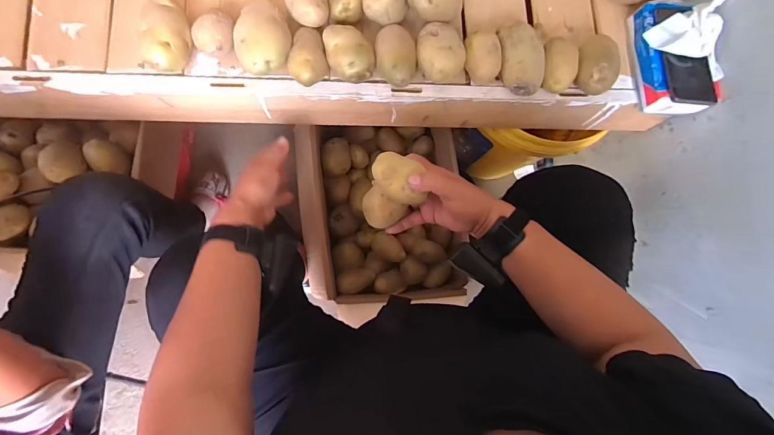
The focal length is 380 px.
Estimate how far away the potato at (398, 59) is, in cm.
51.3
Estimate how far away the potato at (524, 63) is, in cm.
53.2
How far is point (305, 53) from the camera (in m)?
0.482
